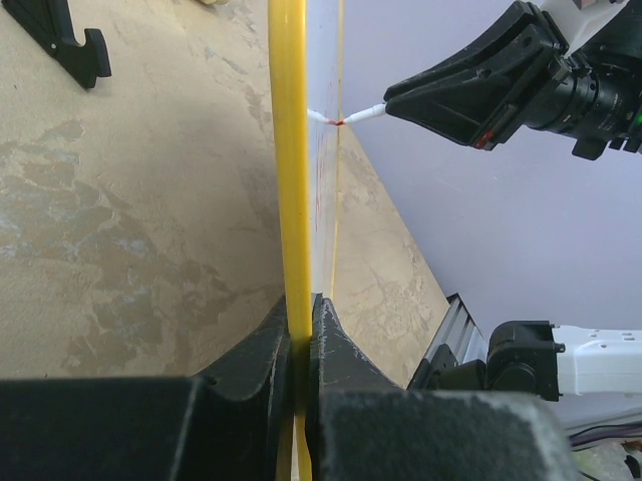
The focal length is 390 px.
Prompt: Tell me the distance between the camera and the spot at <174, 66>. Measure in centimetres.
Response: 38.5

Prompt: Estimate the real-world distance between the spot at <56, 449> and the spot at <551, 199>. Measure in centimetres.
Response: 73.5

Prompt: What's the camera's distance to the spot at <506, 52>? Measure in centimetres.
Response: 28.6

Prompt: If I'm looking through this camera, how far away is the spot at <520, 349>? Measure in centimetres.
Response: 39.8

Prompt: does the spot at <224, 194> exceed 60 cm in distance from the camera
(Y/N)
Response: N

